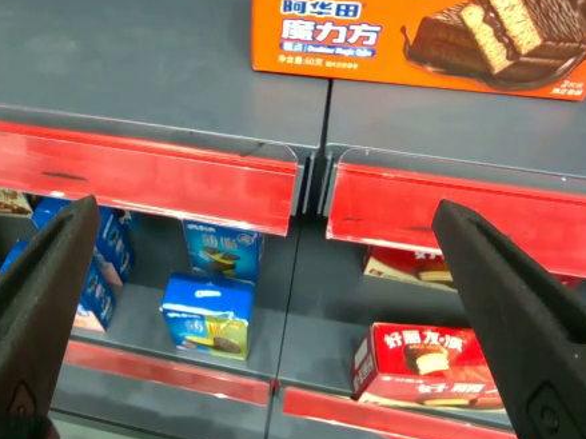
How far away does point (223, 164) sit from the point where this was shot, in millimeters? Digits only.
222
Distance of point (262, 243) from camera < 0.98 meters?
yes
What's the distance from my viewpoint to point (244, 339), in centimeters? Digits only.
50.7
